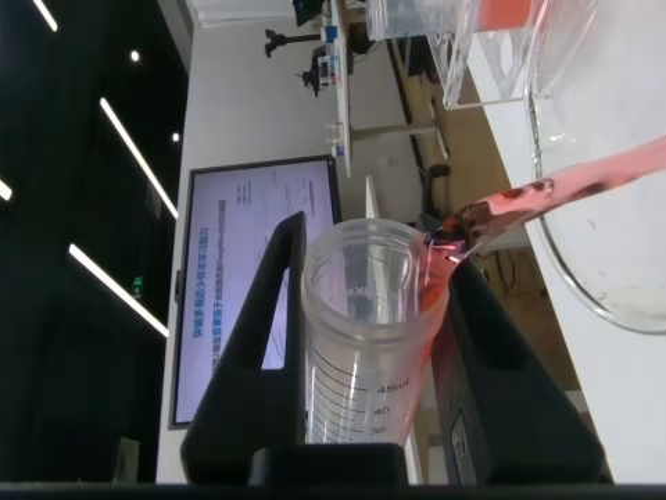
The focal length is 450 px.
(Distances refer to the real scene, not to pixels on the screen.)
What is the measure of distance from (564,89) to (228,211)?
10.421 ft

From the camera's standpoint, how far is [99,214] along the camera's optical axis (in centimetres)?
471.1

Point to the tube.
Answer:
(365, 363)

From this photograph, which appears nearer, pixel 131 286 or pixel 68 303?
pixel 68 303

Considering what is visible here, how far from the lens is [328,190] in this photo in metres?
3.389

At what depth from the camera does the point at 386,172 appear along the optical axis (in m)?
3.942

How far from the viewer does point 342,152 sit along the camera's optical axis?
3.160m

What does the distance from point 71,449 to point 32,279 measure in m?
1.675

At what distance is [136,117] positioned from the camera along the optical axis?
5.392m

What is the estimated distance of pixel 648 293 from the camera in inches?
9.23

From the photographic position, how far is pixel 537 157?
0.336 m

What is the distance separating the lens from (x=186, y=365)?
2819 mm

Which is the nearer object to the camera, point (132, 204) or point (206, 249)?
point (206, 249)

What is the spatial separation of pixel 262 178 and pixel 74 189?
2.242 metres

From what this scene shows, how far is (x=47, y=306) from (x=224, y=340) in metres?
2.229

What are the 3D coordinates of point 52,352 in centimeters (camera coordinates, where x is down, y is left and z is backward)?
(93.7, 258.4, -404.3)

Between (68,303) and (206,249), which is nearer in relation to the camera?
(206,249)

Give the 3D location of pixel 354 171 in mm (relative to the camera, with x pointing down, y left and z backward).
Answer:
(-692, -188, -3968)
